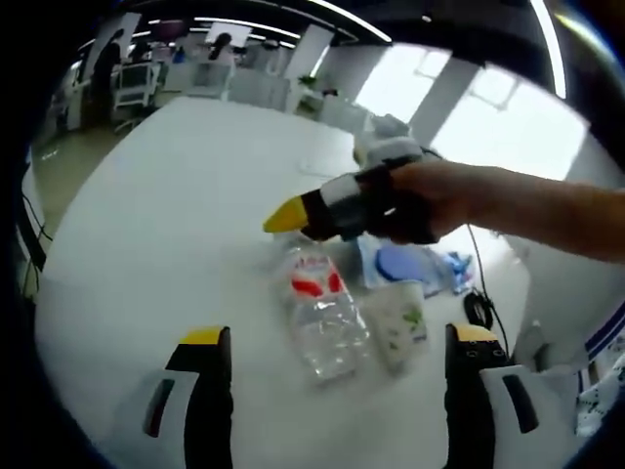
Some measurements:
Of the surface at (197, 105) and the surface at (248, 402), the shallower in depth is the surface at (248, 402).
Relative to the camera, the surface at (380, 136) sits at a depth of 19.9 cm.
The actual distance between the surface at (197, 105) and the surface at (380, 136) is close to 74.1 cm.
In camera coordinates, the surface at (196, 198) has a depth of 24.3 cm.
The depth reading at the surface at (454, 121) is 214.4 cm.
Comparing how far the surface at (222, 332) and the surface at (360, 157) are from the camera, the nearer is the surface at (222, 332).
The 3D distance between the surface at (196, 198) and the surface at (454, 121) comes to 310.7 cm.
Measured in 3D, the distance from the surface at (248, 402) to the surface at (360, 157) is 26.4 cm.
